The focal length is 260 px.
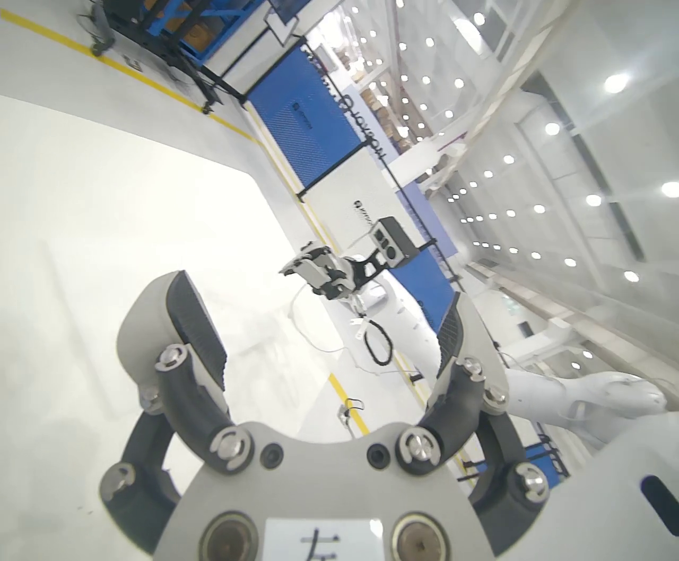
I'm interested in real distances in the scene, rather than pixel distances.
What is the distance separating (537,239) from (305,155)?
5533 mm

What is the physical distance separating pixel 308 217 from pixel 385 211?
1027mm

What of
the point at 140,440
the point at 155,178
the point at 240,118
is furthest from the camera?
the point at 240,118

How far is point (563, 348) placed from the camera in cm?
476.5

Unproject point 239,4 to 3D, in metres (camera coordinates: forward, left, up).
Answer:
(2.088, 0.819, 2.482)

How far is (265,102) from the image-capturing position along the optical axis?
310.0cm

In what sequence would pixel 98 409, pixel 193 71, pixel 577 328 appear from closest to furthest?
pixel 98 409, pixel 193 71, pixel 577 328

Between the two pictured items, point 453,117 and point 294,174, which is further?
point 453,117

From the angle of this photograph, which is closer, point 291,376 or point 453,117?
point 291,376

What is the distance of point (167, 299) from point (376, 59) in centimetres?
688.6

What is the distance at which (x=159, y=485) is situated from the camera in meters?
0.062

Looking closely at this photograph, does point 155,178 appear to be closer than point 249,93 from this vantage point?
Yes

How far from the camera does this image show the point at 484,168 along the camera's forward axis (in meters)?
5.728

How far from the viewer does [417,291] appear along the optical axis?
120.43 inches

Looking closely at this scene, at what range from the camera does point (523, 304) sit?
18.477 ft

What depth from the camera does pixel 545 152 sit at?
421.0cm

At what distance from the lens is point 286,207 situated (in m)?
2.933

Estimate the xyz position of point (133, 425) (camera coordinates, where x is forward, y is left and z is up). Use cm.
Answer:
(24.4, 19.9, -14.5)

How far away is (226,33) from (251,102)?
923 millimetres

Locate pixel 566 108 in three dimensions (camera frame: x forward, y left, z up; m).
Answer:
(3.345, -3.418, 2.498)

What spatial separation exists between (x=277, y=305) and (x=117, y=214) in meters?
0.320

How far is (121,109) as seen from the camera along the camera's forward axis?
143.3 centimetres

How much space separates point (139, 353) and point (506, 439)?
0.377 feet
